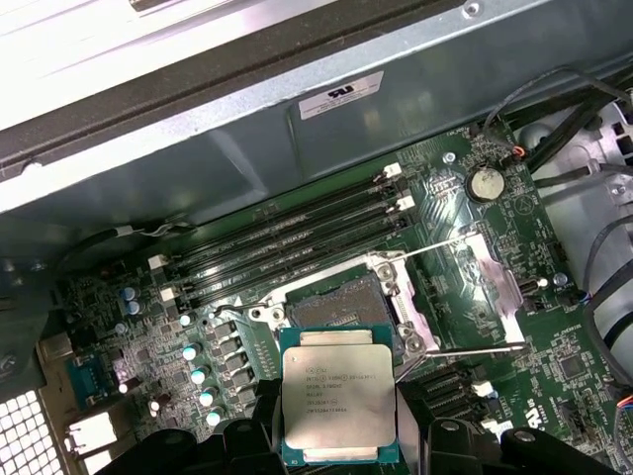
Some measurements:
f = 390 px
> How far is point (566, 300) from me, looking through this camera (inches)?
9.3 in
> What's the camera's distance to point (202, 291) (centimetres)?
24.0 cm
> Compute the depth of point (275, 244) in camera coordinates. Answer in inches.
9.5 in
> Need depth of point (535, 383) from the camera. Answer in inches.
9.3 in
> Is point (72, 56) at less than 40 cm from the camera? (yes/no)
Yes
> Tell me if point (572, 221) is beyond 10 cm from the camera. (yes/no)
Yes
